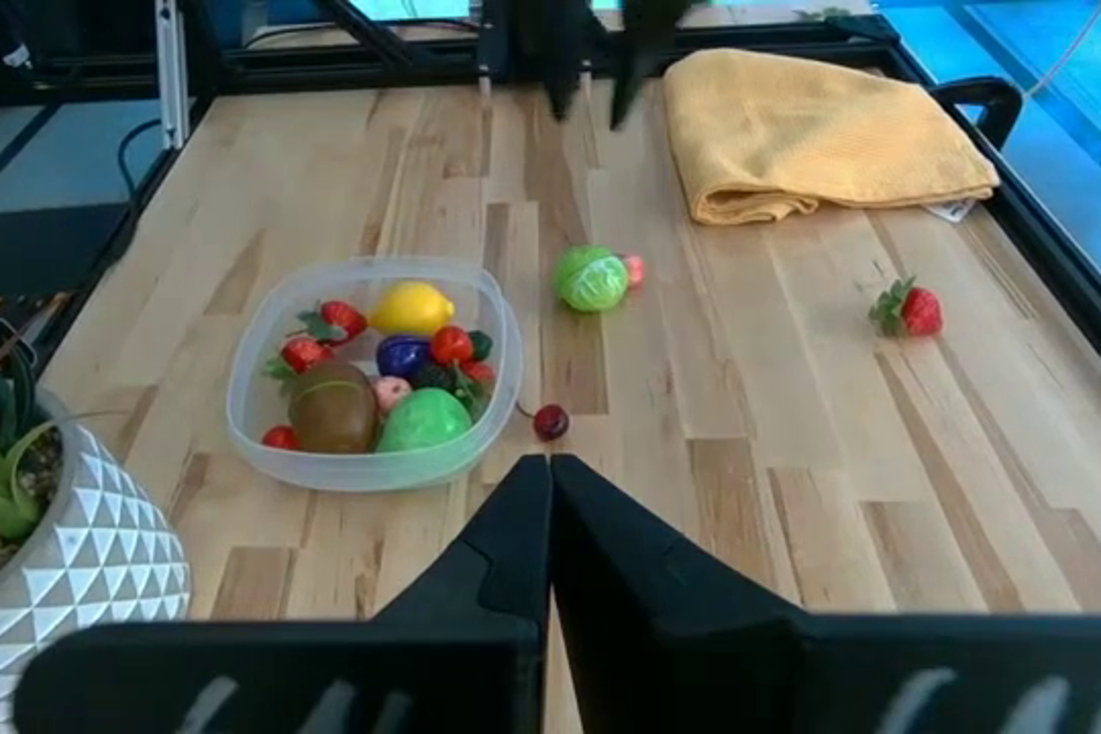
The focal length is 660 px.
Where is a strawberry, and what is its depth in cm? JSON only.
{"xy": [910, 308], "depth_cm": 42.8}
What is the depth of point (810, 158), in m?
0.53
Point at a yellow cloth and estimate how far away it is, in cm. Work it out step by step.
Pixel: (828, 125)
Opposite edges: (670, 142), (948, 114)
Apparent size = √((948 - 670)² + (142 - 114)²) = 279 px
Actual size ≈ 23.2 cm
Distance from the camera = focal length · actual size / apparent size = 660 · 23.2 / 279 = 54.9 cm
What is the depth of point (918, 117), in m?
0.55
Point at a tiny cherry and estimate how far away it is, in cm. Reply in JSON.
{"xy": [549, 425], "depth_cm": 40.0}
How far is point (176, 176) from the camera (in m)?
0.63
